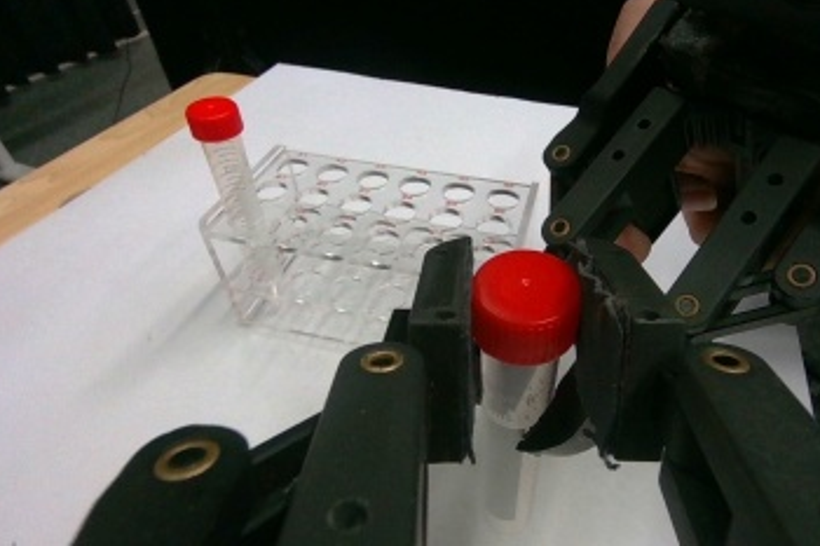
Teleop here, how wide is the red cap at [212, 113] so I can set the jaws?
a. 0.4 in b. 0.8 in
b
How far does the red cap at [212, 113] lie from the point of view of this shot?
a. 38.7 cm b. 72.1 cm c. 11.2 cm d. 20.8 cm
d
